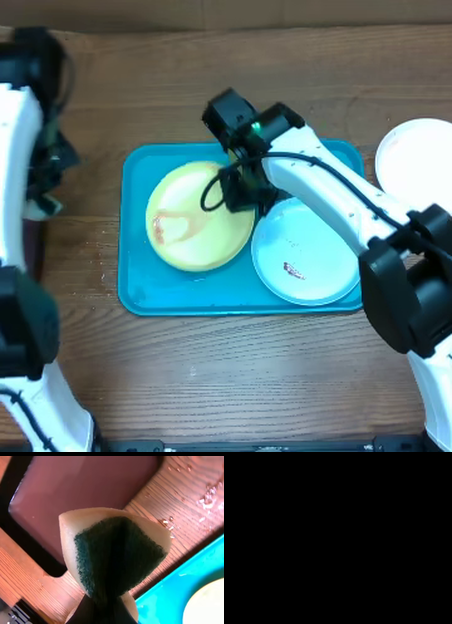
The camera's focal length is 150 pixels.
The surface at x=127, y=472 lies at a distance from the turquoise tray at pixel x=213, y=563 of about 0.190 metres.
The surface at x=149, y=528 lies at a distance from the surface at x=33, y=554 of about 0.261 metres.
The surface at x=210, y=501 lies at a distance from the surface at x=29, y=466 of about 0.298 metres.
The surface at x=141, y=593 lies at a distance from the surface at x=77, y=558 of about 0.244 metres.
